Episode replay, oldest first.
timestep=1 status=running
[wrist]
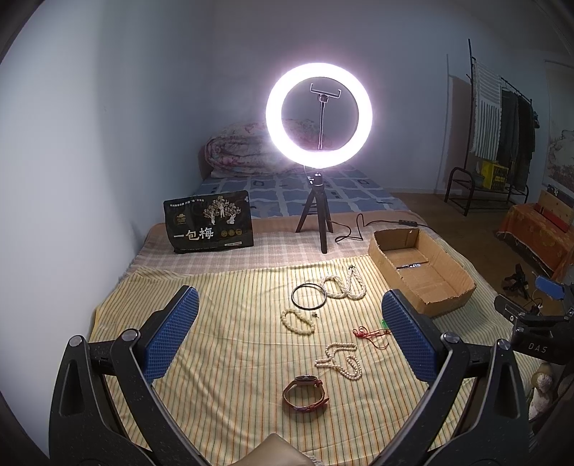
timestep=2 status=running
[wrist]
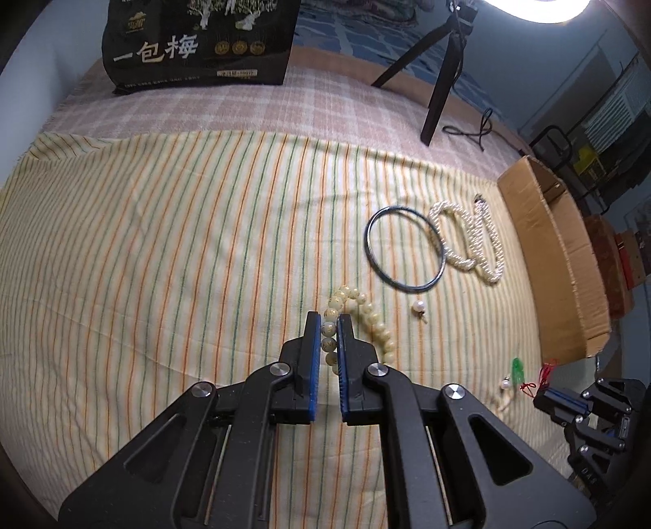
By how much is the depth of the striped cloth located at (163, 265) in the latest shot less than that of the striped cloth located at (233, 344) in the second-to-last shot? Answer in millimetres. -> 203
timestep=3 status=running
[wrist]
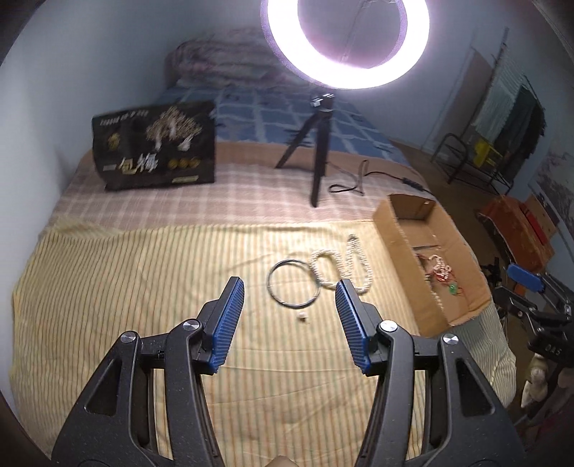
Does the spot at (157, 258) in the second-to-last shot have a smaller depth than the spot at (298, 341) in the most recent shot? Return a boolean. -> true
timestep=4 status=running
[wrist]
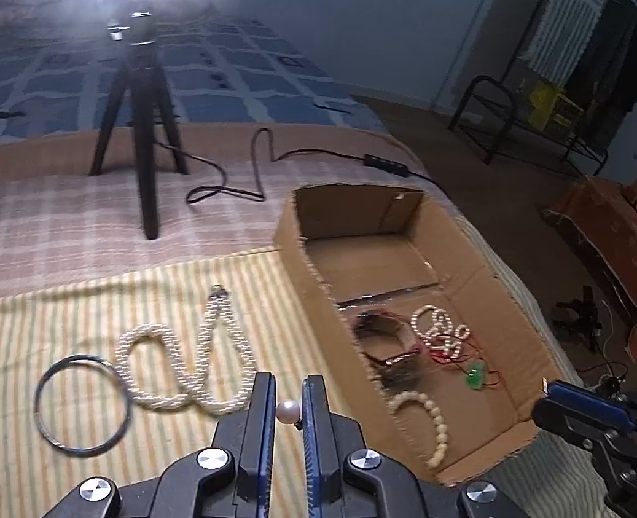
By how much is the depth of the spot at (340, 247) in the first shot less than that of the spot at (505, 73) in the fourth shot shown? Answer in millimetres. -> 924
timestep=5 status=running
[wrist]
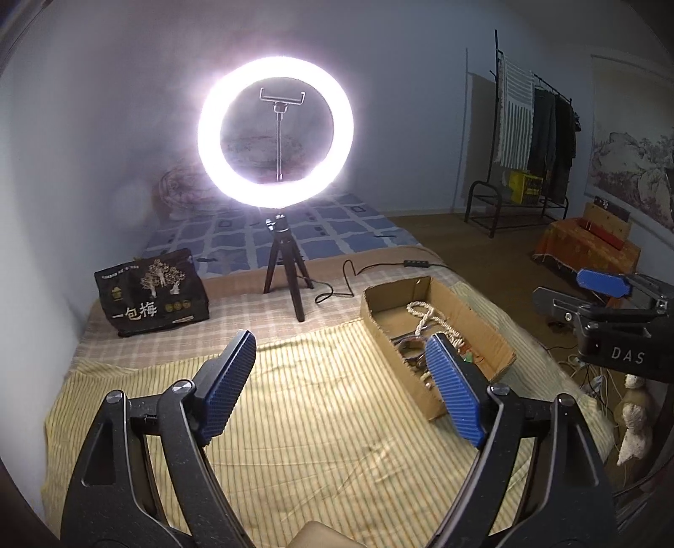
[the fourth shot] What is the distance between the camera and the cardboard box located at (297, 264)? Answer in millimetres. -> 287
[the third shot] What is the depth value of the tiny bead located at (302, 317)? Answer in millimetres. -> 258
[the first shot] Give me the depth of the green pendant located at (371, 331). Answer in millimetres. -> 351
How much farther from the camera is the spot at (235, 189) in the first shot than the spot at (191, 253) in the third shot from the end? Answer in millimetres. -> 778
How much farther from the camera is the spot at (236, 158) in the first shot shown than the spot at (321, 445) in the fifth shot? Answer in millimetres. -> 924
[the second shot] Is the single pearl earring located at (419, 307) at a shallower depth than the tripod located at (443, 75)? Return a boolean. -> true
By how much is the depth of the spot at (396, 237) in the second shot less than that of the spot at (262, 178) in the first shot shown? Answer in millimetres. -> 1029
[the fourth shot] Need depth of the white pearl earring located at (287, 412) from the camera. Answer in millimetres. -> 116
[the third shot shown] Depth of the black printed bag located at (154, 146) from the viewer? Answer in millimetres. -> 306
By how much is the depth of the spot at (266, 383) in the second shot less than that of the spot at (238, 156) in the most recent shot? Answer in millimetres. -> 296
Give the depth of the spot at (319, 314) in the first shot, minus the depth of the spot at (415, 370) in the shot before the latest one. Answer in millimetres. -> 99
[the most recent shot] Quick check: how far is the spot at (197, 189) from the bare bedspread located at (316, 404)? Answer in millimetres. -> 1049
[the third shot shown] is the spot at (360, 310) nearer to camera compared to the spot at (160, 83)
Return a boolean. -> true
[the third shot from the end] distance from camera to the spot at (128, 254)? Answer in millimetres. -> 252
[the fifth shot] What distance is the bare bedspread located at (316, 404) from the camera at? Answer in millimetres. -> 331
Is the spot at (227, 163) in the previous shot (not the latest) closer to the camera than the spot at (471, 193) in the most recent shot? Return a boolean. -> true
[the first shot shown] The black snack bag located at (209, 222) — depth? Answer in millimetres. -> 557
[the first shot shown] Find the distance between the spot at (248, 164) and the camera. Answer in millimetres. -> 1227
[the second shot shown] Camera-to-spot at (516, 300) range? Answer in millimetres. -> 202
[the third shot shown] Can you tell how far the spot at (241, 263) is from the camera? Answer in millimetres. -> 293
